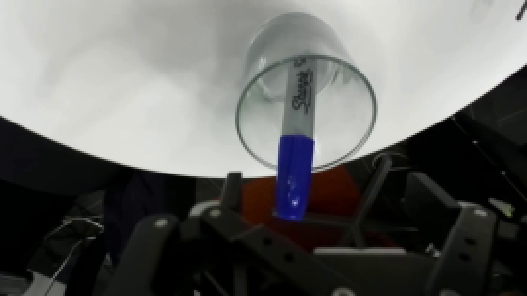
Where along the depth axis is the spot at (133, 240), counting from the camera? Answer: about 98 mm
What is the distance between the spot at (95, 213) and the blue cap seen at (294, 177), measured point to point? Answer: about 1423 mm
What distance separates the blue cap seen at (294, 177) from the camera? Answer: about 184 mm
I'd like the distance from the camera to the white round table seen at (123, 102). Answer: about 267 mm
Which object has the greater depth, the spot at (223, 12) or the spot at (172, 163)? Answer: the spot at (172, 163)
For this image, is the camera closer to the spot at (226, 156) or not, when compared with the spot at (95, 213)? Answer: yes
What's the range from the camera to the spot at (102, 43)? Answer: about 236 mm
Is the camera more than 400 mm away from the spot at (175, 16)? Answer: no
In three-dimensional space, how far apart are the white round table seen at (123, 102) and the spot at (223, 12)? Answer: about 120 mm
